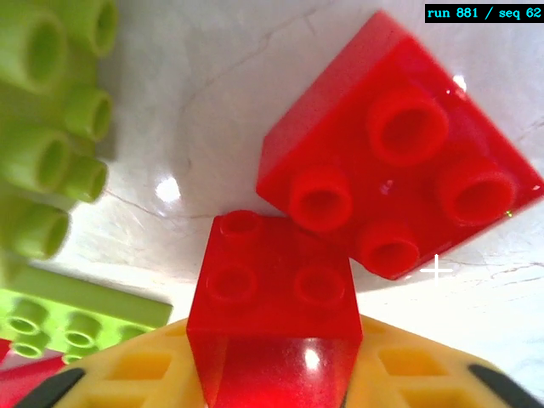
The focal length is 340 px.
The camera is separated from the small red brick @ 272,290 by seven centimetres.
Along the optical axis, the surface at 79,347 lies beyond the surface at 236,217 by three centimetres.
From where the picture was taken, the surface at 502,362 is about twelve centimetres away.
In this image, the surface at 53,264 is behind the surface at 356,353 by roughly four centimetres.
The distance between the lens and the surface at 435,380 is six centimetres.
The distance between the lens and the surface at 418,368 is seven centimetres.
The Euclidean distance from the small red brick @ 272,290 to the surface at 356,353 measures two centimetres.
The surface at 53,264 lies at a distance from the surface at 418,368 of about ten centimetres.
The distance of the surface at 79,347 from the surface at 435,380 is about eleven centimetres.
